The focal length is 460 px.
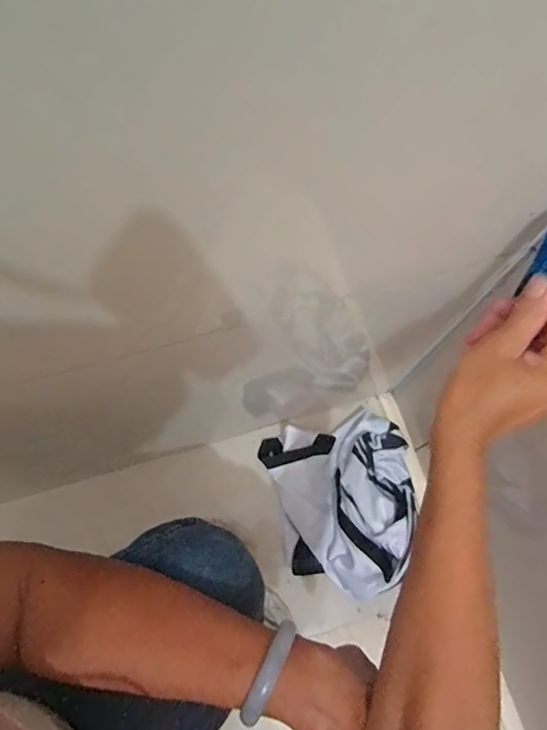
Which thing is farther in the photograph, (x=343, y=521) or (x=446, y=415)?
(x=343, y=521)

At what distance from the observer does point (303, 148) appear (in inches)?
19.53

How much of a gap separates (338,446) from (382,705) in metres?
0.415

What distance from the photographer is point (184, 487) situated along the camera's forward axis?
699mm

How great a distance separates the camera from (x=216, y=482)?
0.705 meters

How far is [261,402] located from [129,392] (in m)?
0.196

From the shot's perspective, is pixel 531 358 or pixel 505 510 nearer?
pixel 531 358

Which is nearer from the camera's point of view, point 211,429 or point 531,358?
point 531,358

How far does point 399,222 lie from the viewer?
2.087 feet

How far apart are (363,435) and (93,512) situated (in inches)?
16.04

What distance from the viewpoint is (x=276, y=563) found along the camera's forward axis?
65.7cm

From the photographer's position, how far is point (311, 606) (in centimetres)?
62.5

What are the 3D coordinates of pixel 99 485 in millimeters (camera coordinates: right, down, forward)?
(-251, 175, 661)

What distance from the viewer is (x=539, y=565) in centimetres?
66.7

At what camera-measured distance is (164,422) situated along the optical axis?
670mm

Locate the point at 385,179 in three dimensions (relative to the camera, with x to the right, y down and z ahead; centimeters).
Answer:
(14.6, -24.2, 59.6)

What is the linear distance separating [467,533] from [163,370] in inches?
18.09

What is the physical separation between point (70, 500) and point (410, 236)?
0.607 metres

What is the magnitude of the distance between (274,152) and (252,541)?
524 mm

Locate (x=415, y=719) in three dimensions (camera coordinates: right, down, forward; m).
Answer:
(0.081, 0.201, 0.259)

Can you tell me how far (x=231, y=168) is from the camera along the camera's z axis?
475mm

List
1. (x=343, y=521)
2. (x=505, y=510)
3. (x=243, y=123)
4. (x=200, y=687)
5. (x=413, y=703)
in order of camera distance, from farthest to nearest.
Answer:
(x=505, y=510), (x=343, y=521), (x=243, y=123), (x=200, y=687), (x=413, y=703)

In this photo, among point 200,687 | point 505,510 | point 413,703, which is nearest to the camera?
point 413,703
